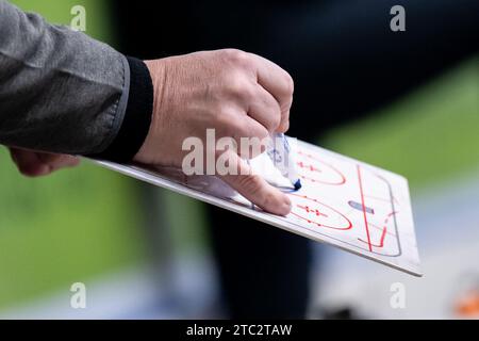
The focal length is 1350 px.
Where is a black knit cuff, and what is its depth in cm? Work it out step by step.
Pixel: (133, 116)
Opposite edges: (120, 162), (145, 64)
Size in pixels = √((145 - 120)² + (162 - 64)²) = 101 px
Actual size ≈ 8.3 cm
Distance from the camera = focal length · actual size / size in pixels = 1350 · 8.3 / 101 = 110.9 cm
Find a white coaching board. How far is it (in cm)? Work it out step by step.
Pixel: (324, 205)
Opposite edges: (100, 163), (413, 224)
Size in pixels = √((413 - 100)² + (224 - 163)²) = 319 px
Actual size ≈ 29.4 cm
Distance from the camera = focal length · actual size / size in pixels = 1350 · 29.4 / 319 = 124.4 cm
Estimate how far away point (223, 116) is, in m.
1.126
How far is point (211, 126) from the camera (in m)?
1.125
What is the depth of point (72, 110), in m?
1.084
